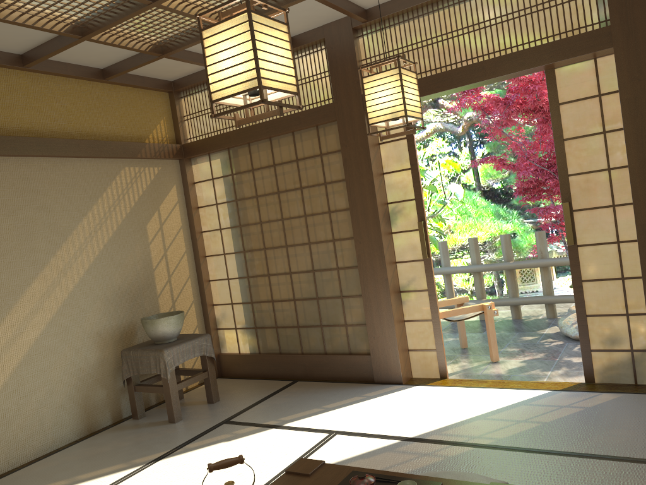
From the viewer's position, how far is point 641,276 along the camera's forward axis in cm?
375

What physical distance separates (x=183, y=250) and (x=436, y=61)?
117 inches

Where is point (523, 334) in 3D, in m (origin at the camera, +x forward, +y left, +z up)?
(5.99, -2.15, -0.98)

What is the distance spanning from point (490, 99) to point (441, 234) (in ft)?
14.1

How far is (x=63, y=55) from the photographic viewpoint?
14.5ft

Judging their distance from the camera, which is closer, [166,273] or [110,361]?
[110,361]

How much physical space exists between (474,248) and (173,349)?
159 inches

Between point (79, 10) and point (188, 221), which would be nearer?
point (79, 10)

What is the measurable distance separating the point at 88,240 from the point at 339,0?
2763 millimetres

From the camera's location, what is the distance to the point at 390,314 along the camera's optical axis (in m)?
4.55

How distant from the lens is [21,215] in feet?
13.8

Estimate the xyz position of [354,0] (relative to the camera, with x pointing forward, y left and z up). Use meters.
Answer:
(4.17, -0.23, 1.80)

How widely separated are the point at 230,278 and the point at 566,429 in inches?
131

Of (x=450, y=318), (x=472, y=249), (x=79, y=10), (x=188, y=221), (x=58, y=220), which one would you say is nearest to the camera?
(x=79, y=10)

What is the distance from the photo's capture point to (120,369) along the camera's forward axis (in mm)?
4793

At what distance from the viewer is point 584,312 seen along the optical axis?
156 inches

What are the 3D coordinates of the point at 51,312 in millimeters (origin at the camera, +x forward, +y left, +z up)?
(4323, 2099, -544)

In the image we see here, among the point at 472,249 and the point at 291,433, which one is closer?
the point at 291,433

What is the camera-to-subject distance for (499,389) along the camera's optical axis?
408cm

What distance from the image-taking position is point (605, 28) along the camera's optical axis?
3533mm

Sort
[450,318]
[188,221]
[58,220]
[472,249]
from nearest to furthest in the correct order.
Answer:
[58,220] → [450,318] → [188,221] → [472,249]

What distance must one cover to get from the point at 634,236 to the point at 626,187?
1.10 feet

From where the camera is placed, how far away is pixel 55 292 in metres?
4.37
